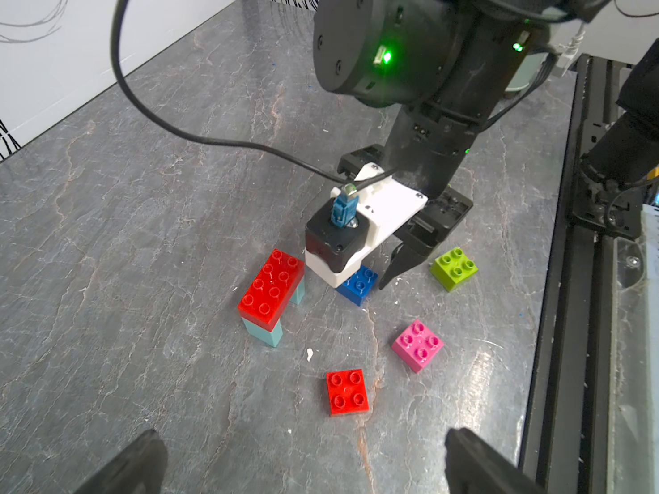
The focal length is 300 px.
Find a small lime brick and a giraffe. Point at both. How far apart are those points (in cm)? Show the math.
Small lime brick: at (454, 269), depth ≈ 30.6 cm
Giraffe: at (270, 287), depth ≈ 26.2 cm
Offset across the image ≈ 18.3 cm
Depth offset = 30.6 - 26.2 = 4.4 cm
Straight-line distance = sqrt(offset across the image^2 + depth offset^2) = sqrt(18.3^2 + 4.4^2) = 18.8 cm
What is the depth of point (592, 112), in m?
0.463
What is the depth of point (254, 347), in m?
0.294
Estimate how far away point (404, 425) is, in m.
0.258
